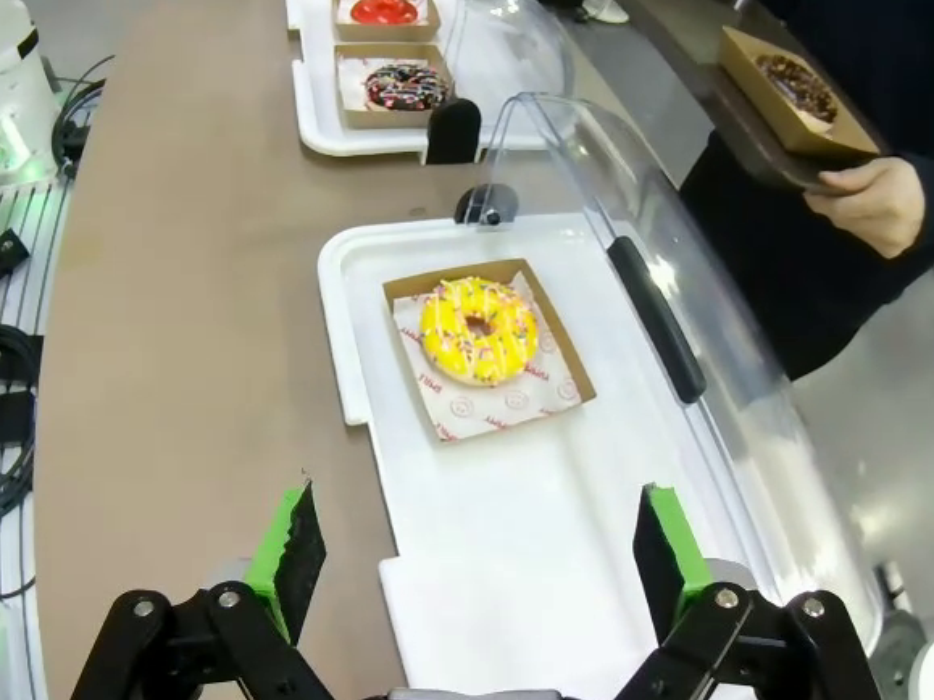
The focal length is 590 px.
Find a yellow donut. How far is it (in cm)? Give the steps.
Position in the image: (476, 325)
Edges: (421, 331), (536, 331)
Apparent size = 536 − 421 = 115 px
Real size ≈ 9.0 cm
Distance = focal length × real size ÷ apparent size = 590 × 9.0 ÷ 115 = 46.2 cm
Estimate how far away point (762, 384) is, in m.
0.293
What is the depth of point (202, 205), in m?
0.514
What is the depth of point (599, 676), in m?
0.345
